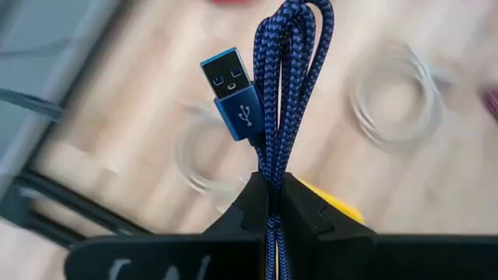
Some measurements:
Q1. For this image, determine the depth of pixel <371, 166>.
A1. 41 centimeters

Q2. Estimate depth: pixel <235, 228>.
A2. 6 centimeters

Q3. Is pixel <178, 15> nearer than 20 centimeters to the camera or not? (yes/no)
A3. no

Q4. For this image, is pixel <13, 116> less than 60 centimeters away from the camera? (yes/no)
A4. yes

